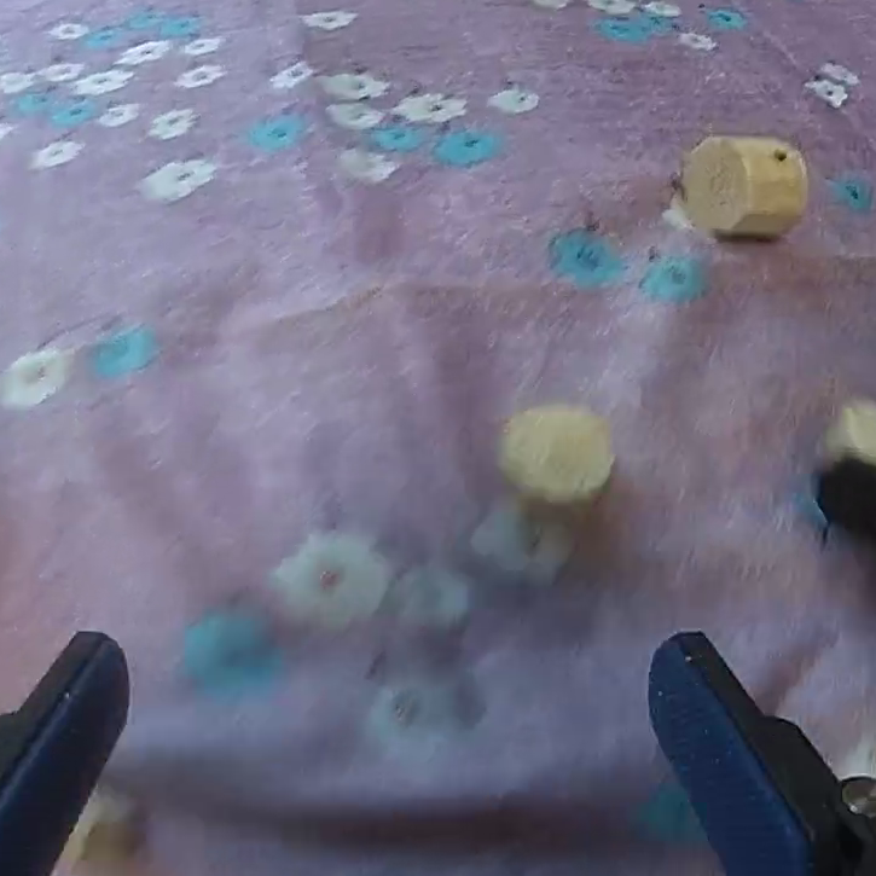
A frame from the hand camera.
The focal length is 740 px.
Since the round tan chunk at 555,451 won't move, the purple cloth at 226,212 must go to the right in the image to meet it.
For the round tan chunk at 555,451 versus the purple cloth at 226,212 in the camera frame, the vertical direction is down.
